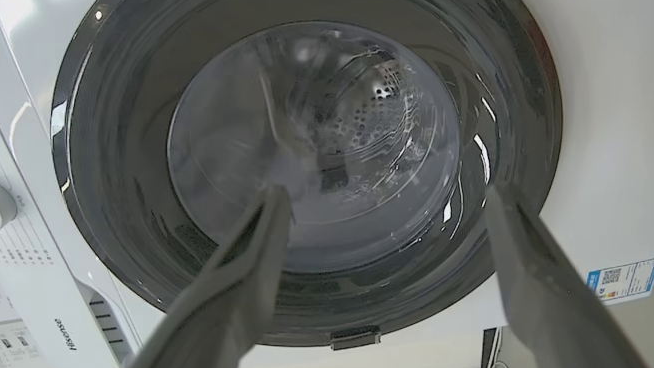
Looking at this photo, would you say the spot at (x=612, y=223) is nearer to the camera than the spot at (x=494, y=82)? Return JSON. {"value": false}
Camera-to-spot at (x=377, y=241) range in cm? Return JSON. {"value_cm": 59.3}
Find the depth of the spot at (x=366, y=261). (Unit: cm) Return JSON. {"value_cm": 59.8}
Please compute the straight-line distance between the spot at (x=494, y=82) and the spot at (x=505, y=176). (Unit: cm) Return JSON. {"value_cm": 10.6}
